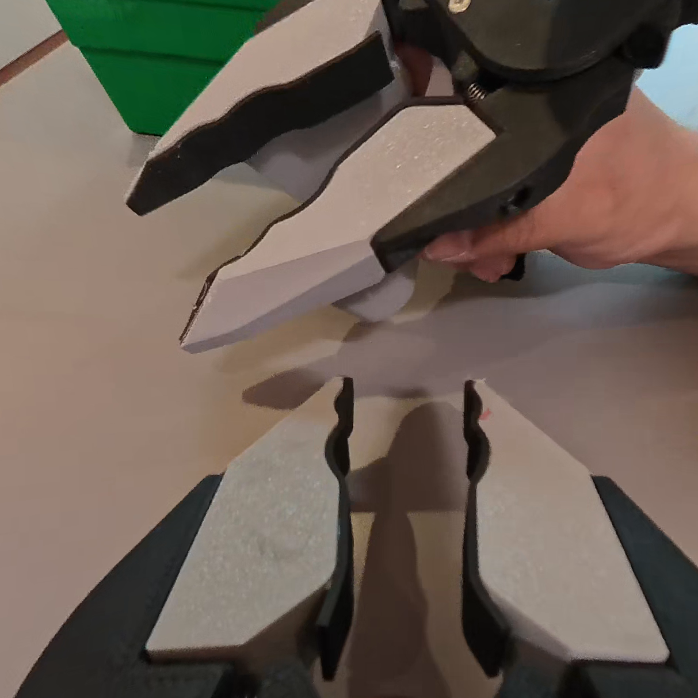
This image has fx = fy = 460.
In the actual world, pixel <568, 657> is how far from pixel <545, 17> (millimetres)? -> Best guess: 139 millimetres.
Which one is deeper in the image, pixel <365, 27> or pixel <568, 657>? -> Pixel <365, 27>, I'd say.
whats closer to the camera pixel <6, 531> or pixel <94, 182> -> The closer one is pixel <6, 531>.
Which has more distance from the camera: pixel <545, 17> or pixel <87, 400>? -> pixel <87, 400>
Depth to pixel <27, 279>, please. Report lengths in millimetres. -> Its depth is about 284 millimetres.
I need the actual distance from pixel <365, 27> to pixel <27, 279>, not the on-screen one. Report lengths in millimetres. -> 227 millimetres
